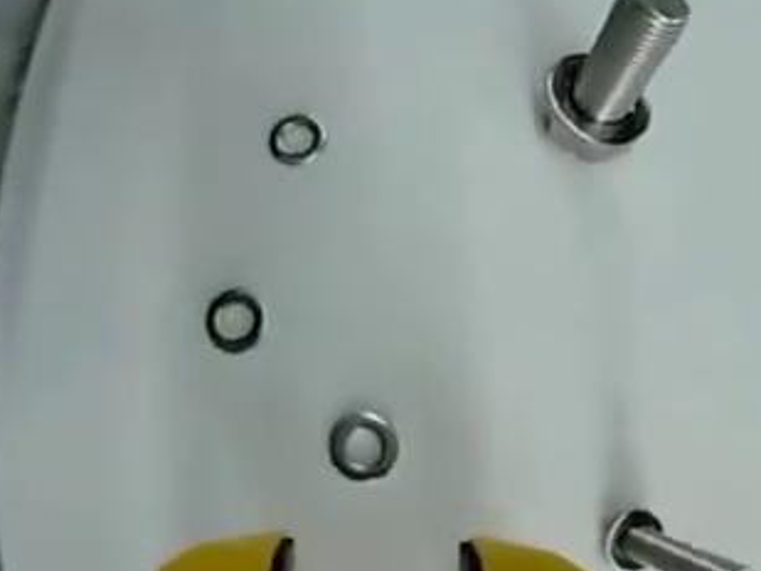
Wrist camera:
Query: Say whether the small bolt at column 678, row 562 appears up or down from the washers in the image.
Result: down
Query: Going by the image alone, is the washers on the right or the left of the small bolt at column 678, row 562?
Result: left
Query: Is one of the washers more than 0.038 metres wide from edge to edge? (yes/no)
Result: No
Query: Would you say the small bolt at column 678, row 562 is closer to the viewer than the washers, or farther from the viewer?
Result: closer
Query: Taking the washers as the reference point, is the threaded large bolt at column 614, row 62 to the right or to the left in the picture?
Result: right
